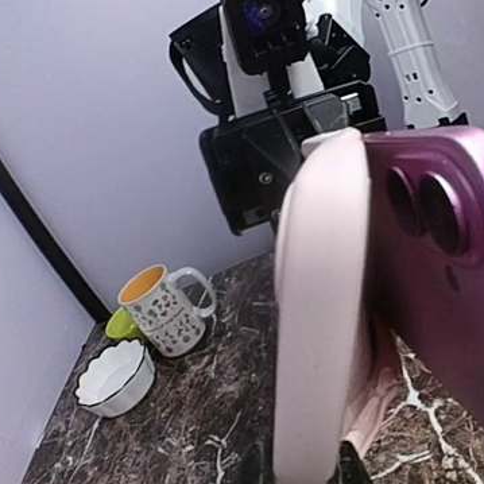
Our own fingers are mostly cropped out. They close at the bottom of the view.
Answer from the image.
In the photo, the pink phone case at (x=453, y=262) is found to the right of the gripper.
